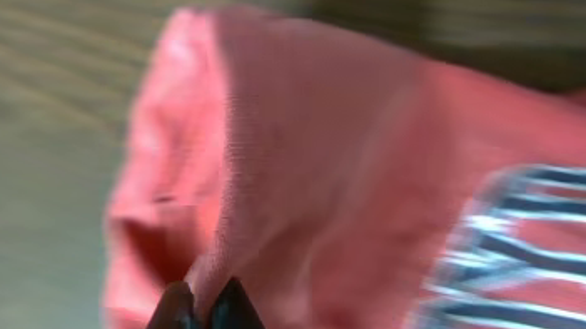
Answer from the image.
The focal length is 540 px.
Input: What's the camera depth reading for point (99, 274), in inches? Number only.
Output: 9.7
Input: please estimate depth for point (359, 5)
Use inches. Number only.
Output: 8.2
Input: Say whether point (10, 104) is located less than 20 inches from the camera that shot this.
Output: yes
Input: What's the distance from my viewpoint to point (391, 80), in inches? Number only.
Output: 7.5
